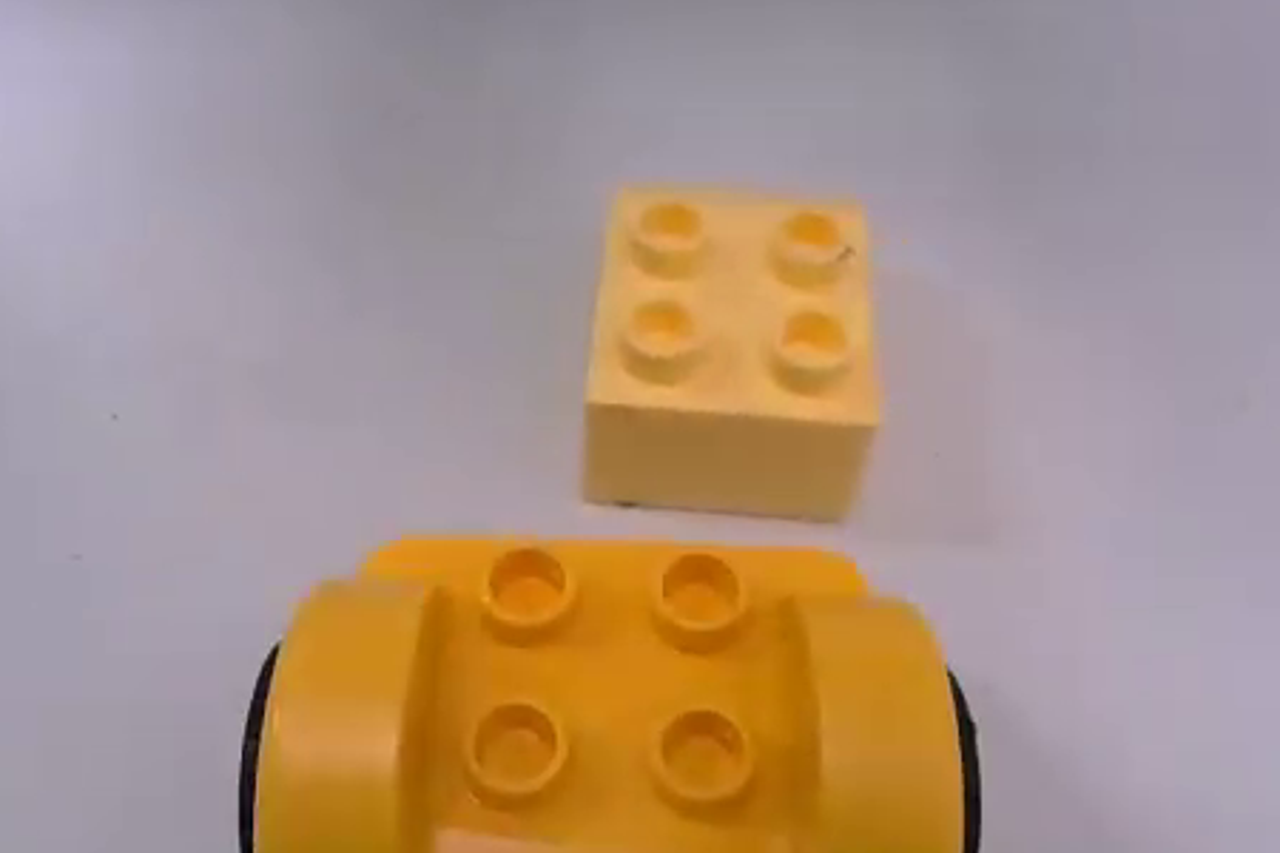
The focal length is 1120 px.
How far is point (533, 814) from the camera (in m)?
0.09
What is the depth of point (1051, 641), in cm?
12.5
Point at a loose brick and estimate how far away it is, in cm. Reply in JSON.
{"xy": [726, 353], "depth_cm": 12.5}
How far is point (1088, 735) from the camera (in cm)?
11.9
